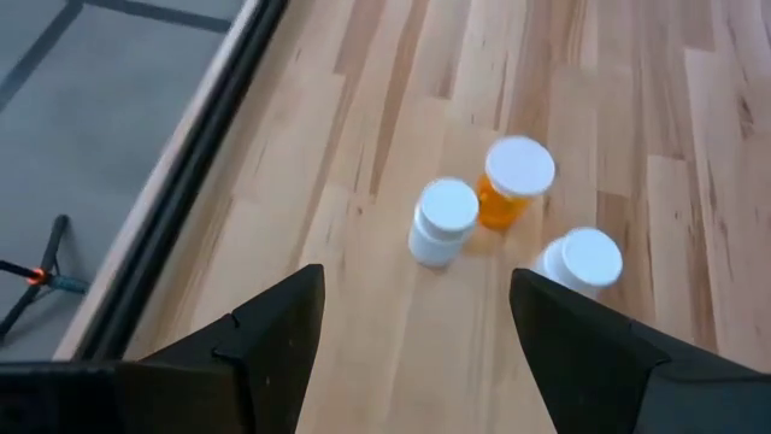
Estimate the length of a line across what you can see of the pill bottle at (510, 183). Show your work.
Physical size ≈ 4.0 cm
Opposite edges: (486, 159), (529, 202)
Apparent size = √((529 - 486)² + (202 - 159)²) = 61 px
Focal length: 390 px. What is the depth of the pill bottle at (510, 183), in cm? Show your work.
Distance from the camera = focal length × physical size / apparent size = 390 × 4.0 / 61 = 25.6 cm
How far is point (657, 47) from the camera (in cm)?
39.6
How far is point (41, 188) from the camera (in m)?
1.172
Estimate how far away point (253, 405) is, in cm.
6.3
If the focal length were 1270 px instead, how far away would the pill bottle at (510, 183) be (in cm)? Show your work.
Distance from the camera = focal length × physical size / apparent size = 1270 × 4.0 / 61 = 83.3 cm
